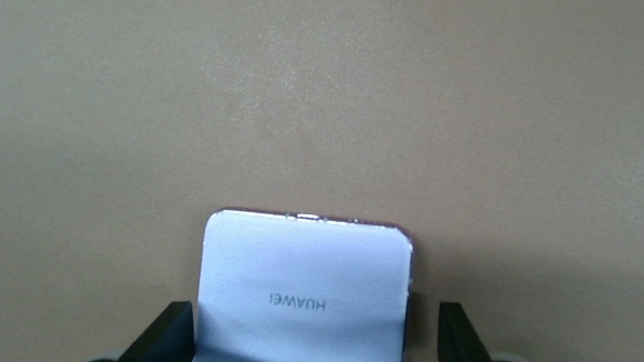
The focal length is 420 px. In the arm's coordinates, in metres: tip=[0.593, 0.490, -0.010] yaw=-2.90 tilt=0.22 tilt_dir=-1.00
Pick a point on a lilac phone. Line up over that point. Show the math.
Lilac phone: pixel (301, 316)
Where the gripper would land: (320, 312)
Gap right in the image: about -0.004 m
Gap up in the image: about 0.004 m
Image right, in the arm's axes = (cos(yaw), sin(yaw)) = (cos(-2.90), sin(-2.90)) = (-0.971, -0.239)
Image up, in the arm's axes = (-sin(yaw), cos(yaw)) = (0.239, -0.971)
Move = gap right * image right + gap up * image up = -0.004 * (-0.971, -0.239) + 0.004 * (0.239, -0.971) = (0.005, -0.003) m
Target = tip + move = (0.593, 0.490) + (0.005, -0.003) = (0.598, 0.487) m
Length of the move = sqrt(0.005^2 + (-0.003)^2) = 0.006 m
Lined up before the move (within 0.02 m)? 0.006 < 0.02, so yes
